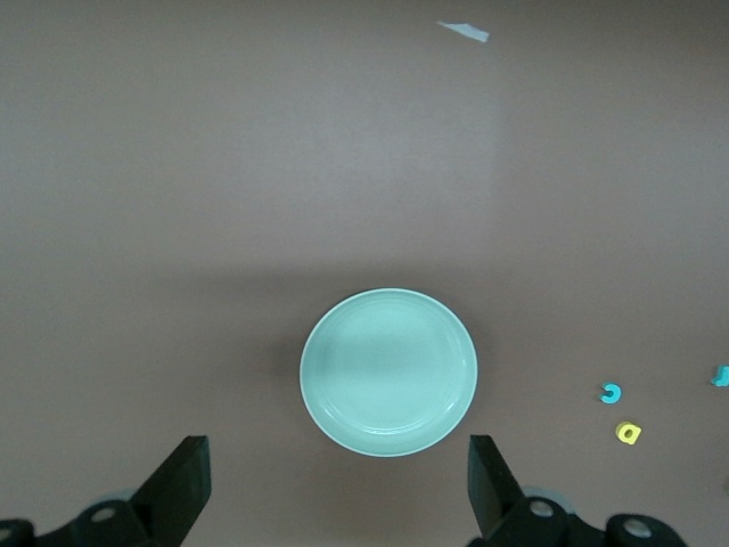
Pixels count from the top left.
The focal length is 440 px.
Input: Locate the green plate with one point.
Output: column 388, row 372
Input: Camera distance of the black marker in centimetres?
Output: I can't answer that: there isn't a black marker in the photo.
